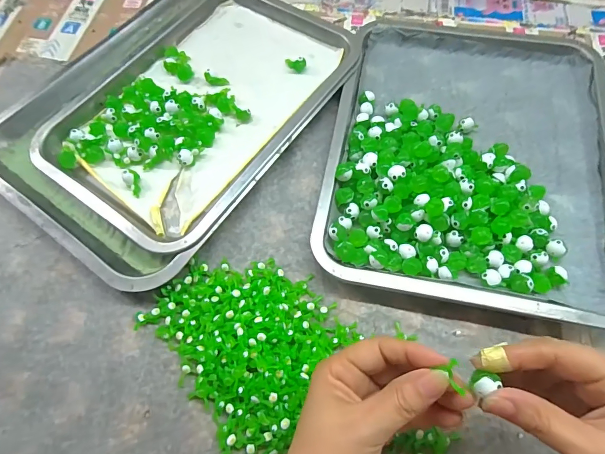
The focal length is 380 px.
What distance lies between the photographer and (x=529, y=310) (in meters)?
0.288

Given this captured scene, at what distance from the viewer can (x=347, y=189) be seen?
33.4cm

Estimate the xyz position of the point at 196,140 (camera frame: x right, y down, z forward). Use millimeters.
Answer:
(-104, -86, 371)

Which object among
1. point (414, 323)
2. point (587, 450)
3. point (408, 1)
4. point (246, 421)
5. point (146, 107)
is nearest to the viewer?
point (587, 450)

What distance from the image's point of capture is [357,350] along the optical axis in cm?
22.5

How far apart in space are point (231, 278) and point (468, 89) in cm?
31.9

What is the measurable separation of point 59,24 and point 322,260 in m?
0.451

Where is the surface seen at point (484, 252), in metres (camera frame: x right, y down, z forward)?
(0.154, 0.022, 0.316)

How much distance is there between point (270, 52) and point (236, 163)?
5.71 inches

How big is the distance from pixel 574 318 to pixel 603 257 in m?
0.073

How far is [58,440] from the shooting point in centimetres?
28.0

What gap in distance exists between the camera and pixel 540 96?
392 millimetres

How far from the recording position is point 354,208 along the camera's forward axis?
0.332m

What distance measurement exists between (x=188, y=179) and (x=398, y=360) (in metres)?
0.253

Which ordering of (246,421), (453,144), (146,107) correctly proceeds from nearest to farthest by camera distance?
1. (246,421)
2. (453,144)
3. (146,107)

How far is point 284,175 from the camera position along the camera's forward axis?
14.51 inches

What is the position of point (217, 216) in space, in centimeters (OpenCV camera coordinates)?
(-7.5, -0.9, 33.3)

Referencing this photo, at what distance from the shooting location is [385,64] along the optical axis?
0.418 meters

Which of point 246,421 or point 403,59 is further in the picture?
point 403,59

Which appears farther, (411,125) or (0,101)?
(0,101)

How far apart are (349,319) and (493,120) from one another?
25.7 cm

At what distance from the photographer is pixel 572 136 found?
0.369m

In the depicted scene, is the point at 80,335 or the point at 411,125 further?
the point at 411,125
